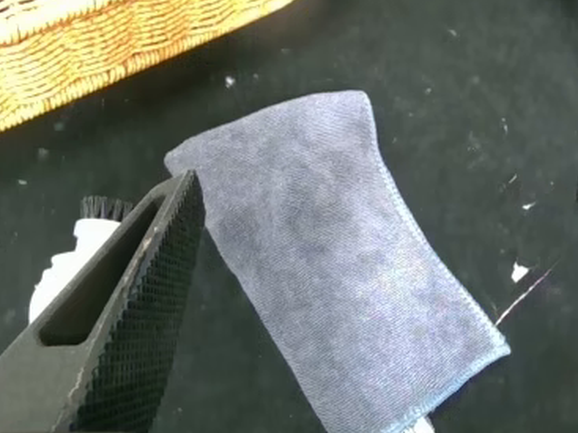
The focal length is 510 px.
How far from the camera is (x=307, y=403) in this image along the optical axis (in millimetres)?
249

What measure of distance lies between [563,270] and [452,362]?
0.108 m

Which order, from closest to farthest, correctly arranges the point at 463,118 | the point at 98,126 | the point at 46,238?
the point at 46,238
the point at 98,126
the point at 463,118

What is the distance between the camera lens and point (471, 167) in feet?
1.007

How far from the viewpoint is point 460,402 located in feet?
0.848

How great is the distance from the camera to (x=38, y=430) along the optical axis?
0.068m

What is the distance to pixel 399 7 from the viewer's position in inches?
13.25

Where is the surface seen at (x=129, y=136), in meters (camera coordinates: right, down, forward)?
(-0.082, -0.042, 0.277)

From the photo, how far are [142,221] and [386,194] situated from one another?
198mm

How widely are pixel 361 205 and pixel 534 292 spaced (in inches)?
4.71

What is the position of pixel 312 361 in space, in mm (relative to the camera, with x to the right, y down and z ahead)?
(11, 66, 234)

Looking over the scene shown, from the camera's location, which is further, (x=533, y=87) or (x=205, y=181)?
(x=533, y=87)

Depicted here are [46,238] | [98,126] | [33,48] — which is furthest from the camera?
[98,126]

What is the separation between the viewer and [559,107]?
334 mm

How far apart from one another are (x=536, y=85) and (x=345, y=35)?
0.140 meters

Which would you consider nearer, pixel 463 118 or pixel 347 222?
pixel 347 222

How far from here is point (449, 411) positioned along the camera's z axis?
25.6 centimetres

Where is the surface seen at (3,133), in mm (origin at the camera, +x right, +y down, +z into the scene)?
(-140, -42, 267)

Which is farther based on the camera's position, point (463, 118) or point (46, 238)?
point (463, 118)

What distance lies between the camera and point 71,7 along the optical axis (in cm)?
21.8

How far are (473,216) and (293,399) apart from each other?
0.147m

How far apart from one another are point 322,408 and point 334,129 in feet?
0.458

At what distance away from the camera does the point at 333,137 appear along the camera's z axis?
270 mm
